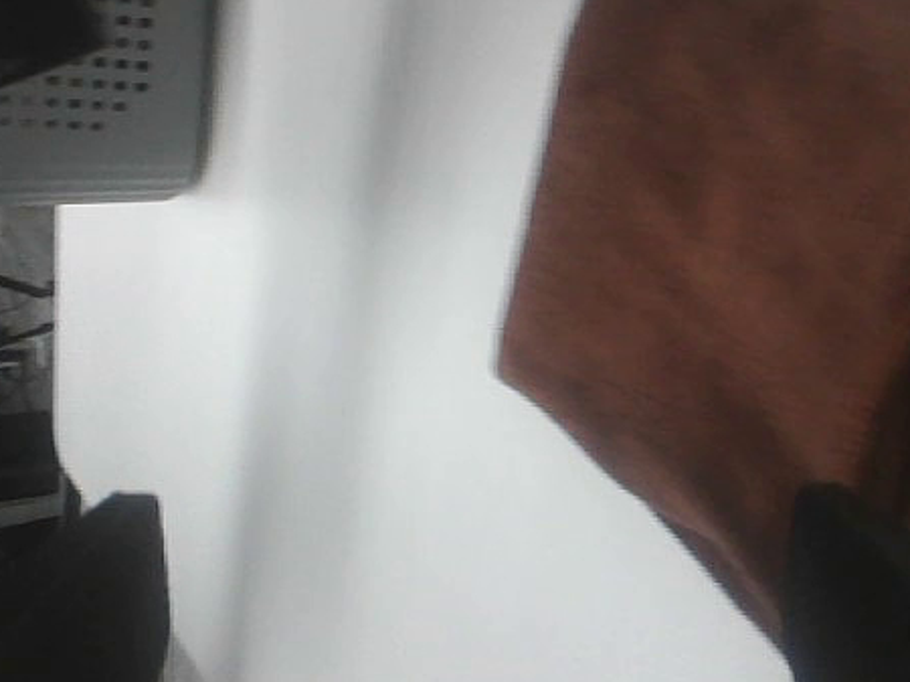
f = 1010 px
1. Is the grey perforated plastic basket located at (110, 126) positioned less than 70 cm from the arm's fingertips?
yep
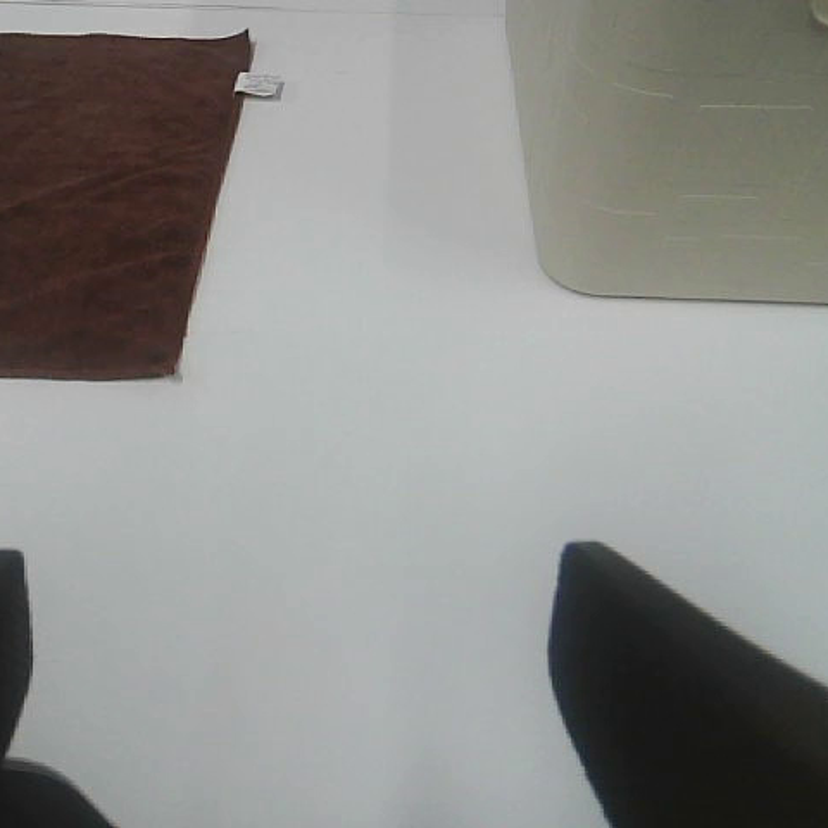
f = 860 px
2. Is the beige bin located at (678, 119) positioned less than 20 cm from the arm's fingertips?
nope
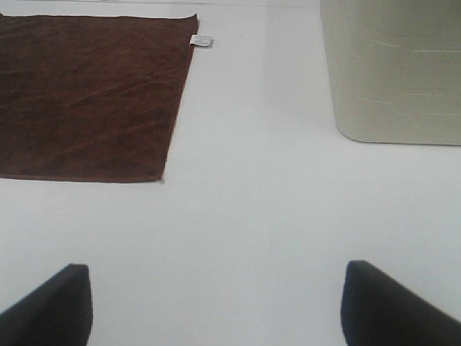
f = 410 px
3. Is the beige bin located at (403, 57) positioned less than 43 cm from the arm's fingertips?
yep
